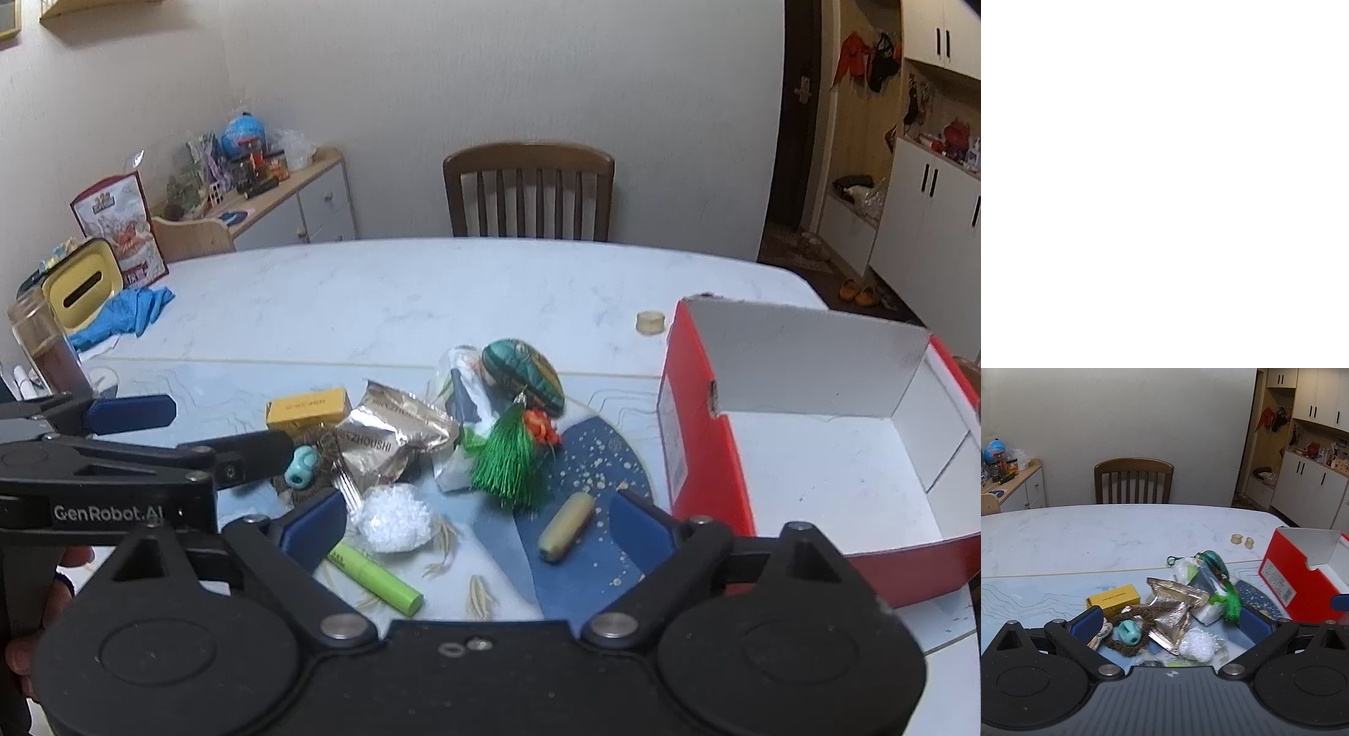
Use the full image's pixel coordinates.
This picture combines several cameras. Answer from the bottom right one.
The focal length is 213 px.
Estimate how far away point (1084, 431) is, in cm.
93.6
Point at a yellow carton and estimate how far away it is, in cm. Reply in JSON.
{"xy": [1114, 597], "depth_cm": 28.5}
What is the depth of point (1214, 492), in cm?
140.0
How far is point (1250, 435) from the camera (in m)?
2.573
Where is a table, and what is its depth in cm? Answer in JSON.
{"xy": [1061, 538], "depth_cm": 43.7}
